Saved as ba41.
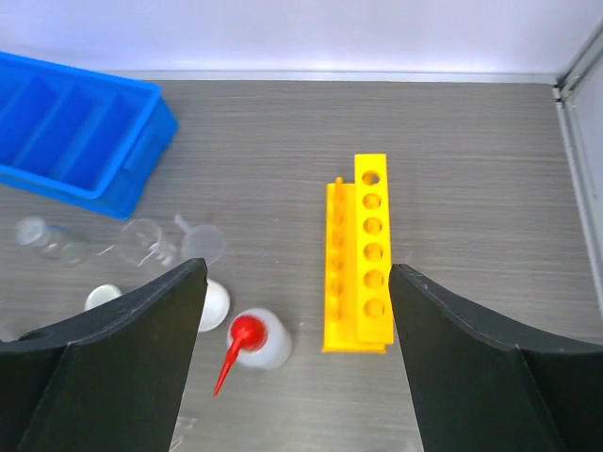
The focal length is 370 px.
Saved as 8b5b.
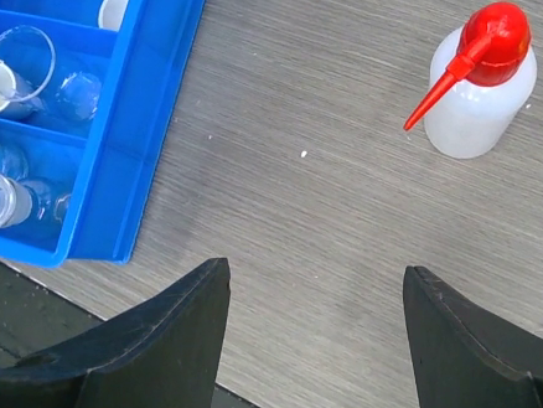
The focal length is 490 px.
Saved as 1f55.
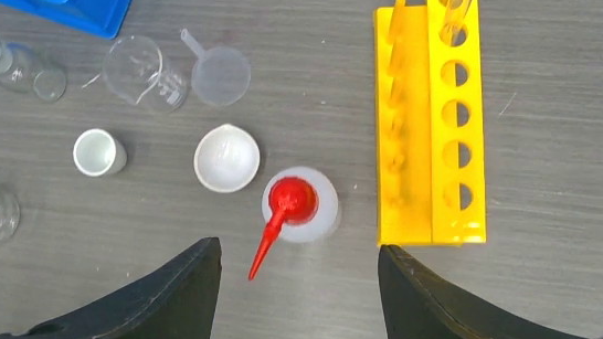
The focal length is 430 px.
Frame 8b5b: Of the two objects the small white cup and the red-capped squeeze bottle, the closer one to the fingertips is the red-capped squeeze bottle.
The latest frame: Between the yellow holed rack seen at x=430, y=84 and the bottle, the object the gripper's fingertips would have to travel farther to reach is the bottle.
